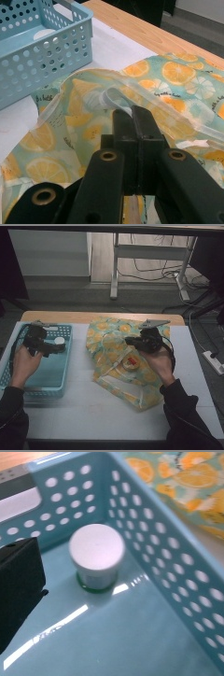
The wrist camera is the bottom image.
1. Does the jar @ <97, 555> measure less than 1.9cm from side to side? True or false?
false
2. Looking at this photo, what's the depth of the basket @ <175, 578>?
about 16.4cm
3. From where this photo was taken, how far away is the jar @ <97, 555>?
about 14.9cm
